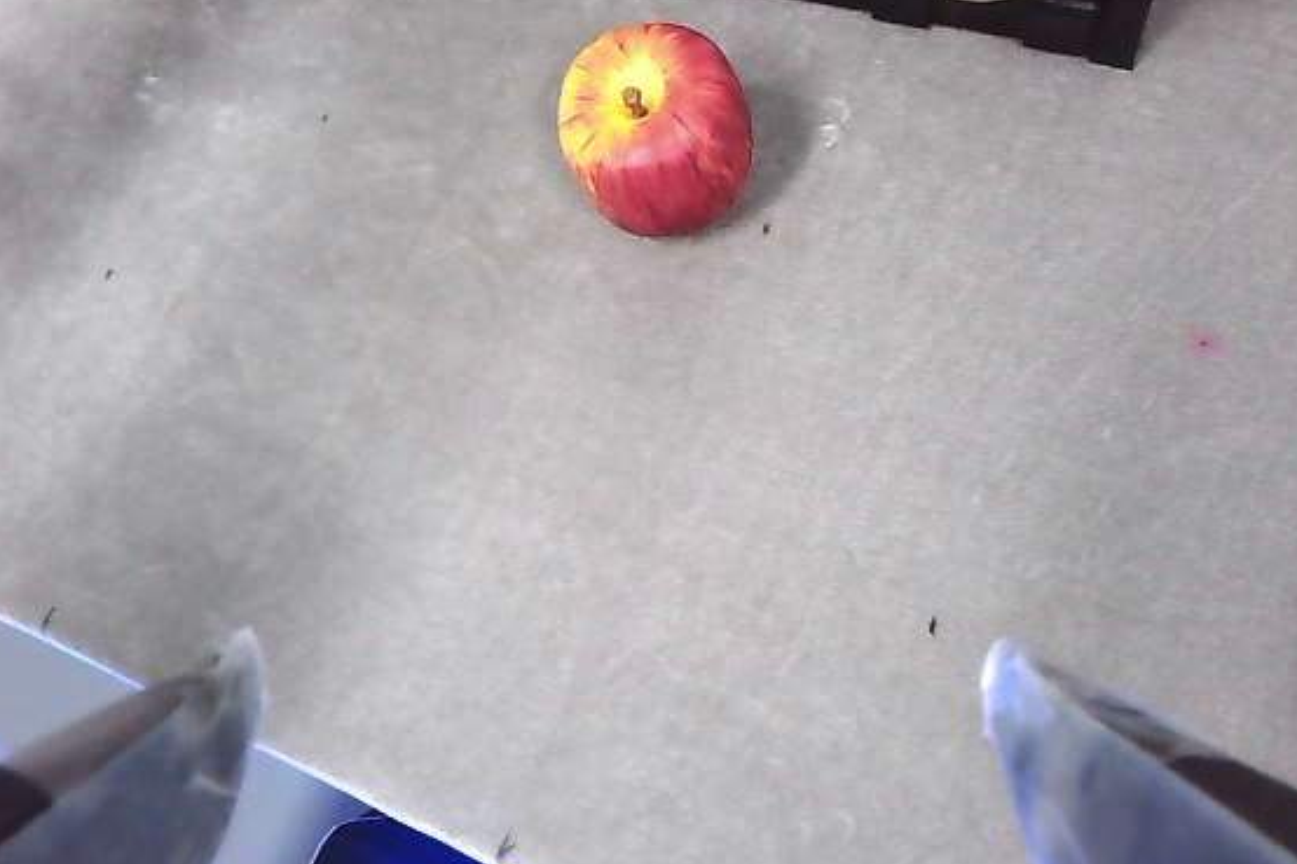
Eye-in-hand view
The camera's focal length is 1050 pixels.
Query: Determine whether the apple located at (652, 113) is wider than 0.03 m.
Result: yes
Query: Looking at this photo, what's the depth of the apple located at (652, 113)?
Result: approx. 0.369 m
